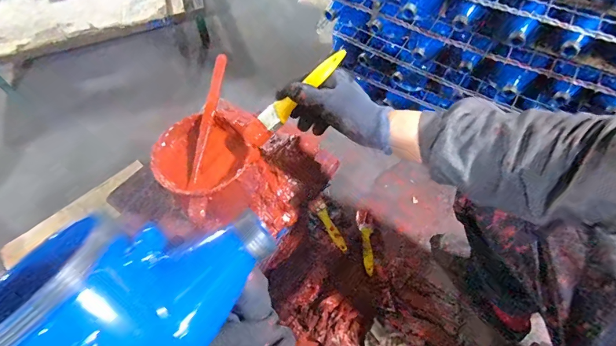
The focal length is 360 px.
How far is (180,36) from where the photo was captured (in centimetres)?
118.7

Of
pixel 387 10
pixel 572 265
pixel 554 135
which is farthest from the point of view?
pixel 387 10

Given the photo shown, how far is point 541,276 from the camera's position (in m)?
0.433

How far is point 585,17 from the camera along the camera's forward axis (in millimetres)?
534

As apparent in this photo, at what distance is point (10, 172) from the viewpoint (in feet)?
3.758

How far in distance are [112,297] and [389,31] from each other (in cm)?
75.0

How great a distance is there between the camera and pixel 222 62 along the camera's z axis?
55.1 centimetres

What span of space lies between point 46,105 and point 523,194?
128.1 cm

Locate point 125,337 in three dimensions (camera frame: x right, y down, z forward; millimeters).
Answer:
(-78, 70, 152)

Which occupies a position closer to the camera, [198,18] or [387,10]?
[387,10]

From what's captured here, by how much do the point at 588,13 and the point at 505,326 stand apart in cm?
56.7

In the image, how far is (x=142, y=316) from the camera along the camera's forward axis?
0.157m

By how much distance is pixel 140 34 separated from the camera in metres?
1.132

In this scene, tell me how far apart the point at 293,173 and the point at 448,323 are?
461mm

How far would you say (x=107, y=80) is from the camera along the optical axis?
1142 millimetres

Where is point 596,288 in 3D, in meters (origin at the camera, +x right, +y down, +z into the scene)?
(0.327, 0.131, 0.403)

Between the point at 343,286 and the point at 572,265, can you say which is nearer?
the point at 572,265

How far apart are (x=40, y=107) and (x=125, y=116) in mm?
232

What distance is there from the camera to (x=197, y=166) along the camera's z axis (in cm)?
50.0

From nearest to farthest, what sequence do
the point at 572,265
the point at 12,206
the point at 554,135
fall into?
the point at 554,135 → the point at 572,265 → the point at 12,206

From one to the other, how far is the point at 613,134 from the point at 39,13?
1.539 m

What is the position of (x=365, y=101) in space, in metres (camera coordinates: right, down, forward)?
(0.069, -0.086, 0.428)
